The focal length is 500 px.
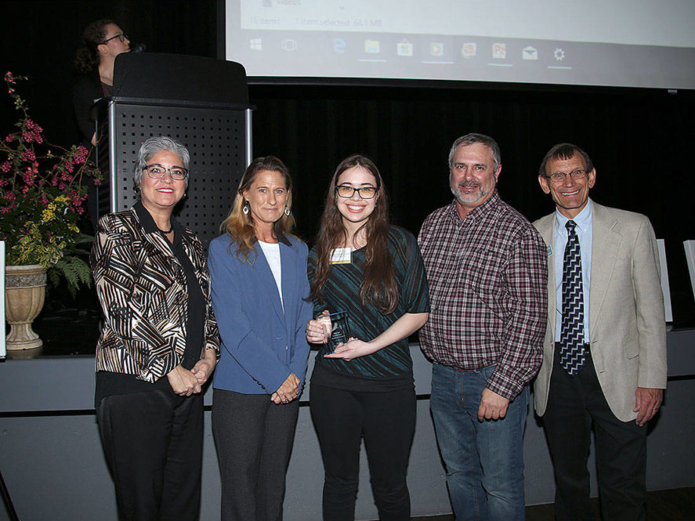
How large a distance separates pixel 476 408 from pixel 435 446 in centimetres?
80

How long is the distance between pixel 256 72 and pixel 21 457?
2.18 metres

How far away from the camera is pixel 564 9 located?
3.03m

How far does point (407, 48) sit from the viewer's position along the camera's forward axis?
292 centimetres

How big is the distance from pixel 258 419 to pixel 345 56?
210 centimetres

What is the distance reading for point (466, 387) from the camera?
1.79 meters

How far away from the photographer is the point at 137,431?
1446 millimetres

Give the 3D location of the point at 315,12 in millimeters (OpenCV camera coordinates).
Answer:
(-182, -1391, 2825)

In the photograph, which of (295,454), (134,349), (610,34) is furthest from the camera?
(610,34)

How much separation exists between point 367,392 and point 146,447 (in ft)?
2.25

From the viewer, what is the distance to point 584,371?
74.3 inches

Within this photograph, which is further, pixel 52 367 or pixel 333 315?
pixel 52 367

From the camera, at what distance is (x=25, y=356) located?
77.1 inches

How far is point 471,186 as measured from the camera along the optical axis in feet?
5.99

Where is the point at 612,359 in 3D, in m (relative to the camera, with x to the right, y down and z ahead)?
(0.96, 0.36, 1.86)

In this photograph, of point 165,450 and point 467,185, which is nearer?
point 165,450

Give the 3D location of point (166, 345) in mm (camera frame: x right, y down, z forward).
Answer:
(-540, 254, 1480)

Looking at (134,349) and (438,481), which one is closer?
(134,349)

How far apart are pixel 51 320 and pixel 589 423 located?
289 centimetres

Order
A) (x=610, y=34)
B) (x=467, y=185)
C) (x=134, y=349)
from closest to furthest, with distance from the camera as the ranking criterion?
(x=134, y=349) → (x=467, y=185) → (x=610, y=34)

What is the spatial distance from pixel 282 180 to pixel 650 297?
1.39 m

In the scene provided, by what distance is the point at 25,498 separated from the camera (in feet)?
6.79

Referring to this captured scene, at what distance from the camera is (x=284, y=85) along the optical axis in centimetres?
284
